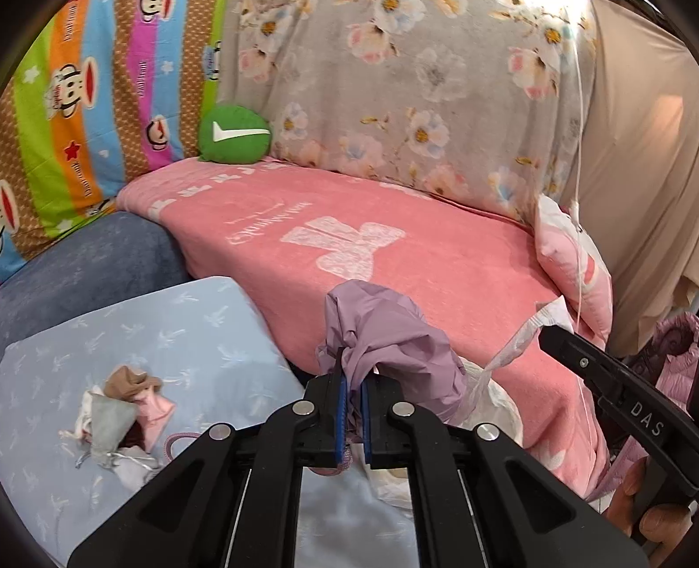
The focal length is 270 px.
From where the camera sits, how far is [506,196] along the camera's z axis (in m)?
0.817

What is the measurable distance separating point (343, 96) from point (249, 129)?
18.40 inches

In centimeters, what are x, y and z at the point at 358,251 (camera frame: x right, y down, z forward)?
(1.9, -6.7, 57.0)

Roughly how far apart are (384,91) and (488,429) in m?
1.030

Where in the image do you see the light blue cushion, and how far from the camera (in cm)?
[173, 332], 37.6 cm

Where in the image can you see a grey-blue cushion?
(89,262)

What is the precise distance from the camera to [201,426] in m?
0.268

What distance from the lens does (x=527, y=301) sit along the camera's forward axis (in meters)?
0.508

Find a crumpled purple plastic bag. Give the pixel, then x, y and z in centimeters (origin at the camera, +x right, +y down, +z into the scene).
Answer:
(386,342), at (1.5, 2.4, 11.1)

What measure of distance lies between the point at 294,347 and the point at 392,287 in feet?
0.805

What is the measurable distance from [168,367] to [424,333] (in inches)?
14.90

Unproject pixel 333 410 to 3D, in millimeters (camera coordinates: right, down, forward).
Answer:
(-5, 40, 80)

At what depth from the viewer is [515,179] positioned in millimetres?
774

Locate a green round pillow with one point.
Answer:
(236, 134)

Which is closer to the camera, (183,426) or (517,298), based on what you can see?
(183,426)

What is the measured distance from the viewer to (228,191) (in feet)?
2.491

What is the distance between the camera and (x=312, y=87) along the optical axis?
2.858ft

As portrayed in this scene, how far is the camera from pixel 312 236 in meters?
0.596

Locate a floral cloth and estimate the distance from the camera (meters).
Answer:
(417,86), 0.730 meters

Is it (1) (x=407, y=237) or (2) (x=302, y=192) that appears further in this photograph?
(2) (x=302, y=192)

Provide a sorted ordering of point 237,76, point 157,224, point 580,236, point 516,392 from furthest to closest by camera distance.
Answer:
point 237,76 → point 157,224 → point 580,236 → point 516,392

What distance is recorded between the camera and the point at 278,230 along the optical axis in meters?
0.597
